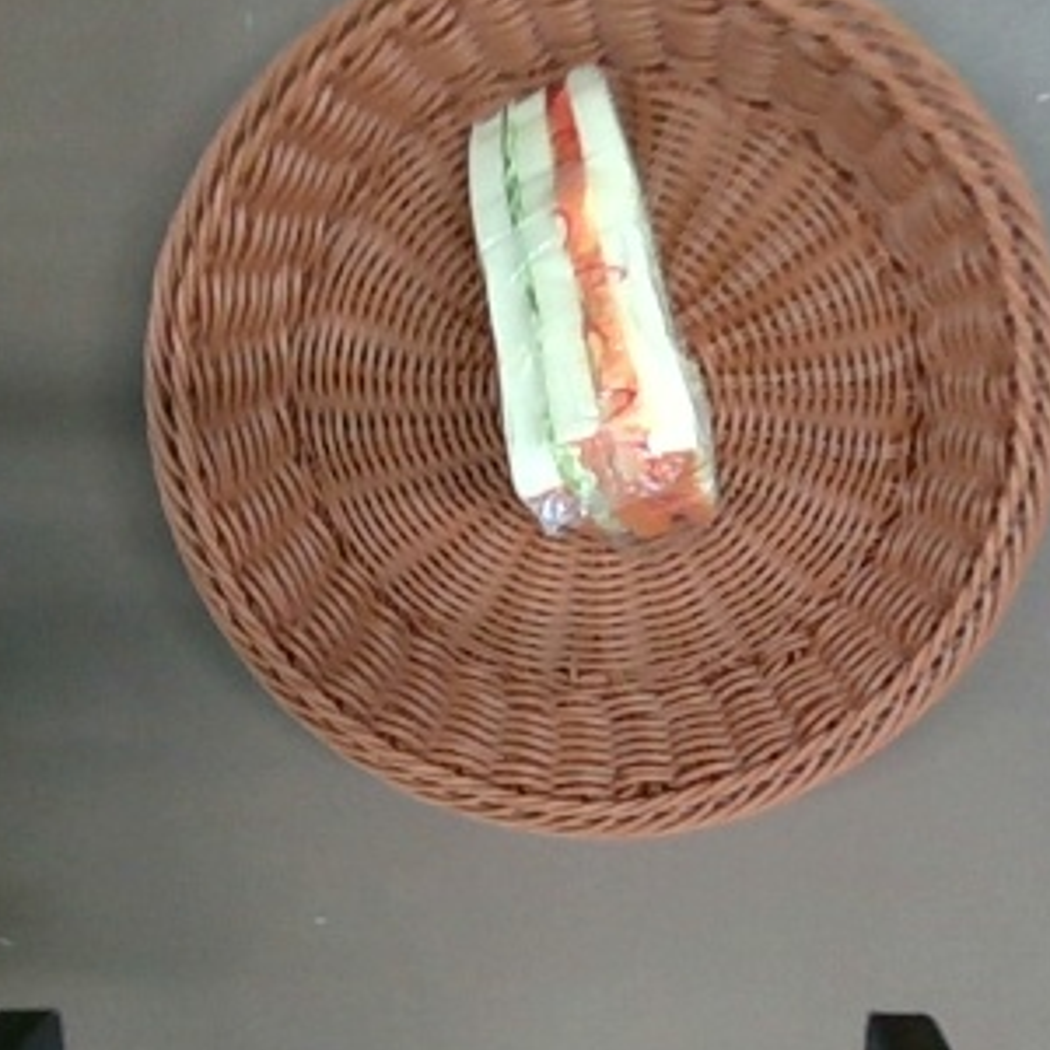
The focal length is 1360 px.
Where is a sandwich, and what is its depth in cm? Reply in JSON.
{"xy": [586, 306], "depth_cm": 38.1}
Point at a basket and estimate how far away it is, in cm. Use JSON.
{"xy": [292, 547], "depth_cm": 48.3}
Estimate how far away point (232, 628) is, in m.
0.463
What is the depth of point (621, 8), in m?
0.414
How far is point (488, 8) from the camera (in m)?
0.410
